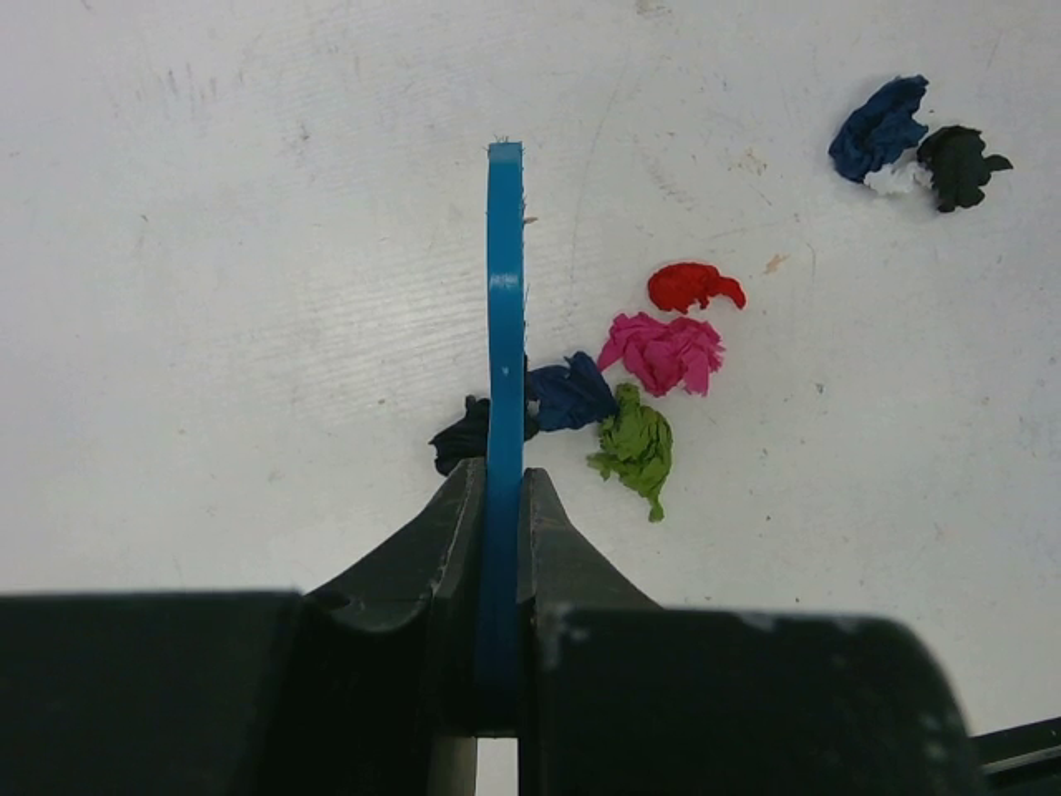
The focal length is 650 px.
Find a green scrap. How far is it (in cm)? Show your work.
Pixel: (635, 438)
Opposite edges: (619, 476), (668, 422)
Size in pixels = √((668 - 619)² + (476 - 422)²) = 73 px
Physical size ≈ 3.9 cm
Depth = focal length × physical size / size in pixels = 650 × 3.9 / 73 = 34.7 cm
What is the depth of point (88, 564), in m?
0.36
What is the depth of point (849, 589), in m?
0.37
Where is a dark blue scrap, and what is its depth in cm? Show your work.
Pixel: (882, 128)
Opposite edges: (865, 105), (902, 150)
Size in pixels = √((902 - 865)² + (150 - 105)²) = 58 px
Physical size ≈ 3.0 cm
Depth = focal length × physical size / size in pixels = 650 × 3.0 / 58 = 33.6 cm
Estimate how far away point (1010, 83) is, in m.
0.35
